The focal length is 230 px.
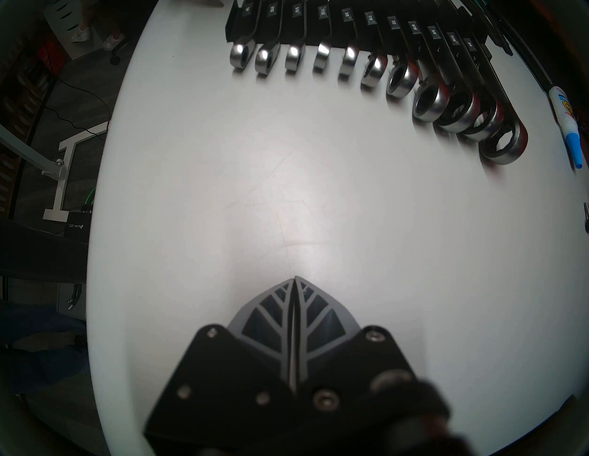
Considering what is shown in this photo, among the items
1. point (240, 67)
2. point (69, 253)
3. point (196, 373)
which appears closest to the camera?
point (196, 373)

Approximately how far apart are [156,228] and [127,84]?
4.96 inches

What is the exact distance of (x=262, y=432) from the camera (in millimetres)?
44

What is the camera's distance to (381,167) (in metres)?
0.138

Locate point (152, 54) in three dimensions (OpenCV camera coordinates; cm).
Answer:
(-11.7, -14.2, 15.6)

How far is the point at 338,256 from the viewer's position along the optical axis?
12.4 cm

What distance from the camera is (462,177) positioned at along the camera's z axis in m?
0.140

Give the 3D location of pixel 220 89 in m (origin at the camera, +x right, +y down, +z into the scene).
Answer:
(-0.051, -0.096, 0.148)

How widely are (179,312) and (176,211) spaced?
0.183 feet

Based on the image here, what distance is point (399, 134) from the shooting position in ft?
0.476

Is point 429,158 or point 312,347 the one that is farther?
point 429,158

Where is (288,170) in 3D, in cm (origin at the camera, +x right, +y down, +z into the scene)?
(-0.4, -3.4, 13.5)

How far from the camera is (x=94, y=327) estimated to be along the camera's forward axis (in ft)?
0.356

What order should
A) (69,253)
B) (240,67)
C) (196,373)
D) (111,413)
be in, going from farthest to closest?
(69,253), (240,67), (111,413), (196,373)

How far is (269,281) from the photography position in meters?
0.119

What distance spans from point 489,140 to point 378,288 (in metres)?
0.132

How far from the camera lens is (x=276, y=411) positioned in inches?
1.97

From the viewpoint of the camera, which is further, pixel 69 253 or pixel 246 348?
pixel 69 253

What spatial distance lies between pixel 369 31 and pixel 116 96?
165.4 cm

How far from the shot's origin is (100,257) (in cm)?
11.8

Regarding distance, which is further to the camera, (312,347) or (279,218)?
(279,218)

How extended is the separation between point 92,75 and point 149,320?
2.068 meters

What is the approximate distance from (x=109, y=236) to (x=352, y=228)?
0.464 feet
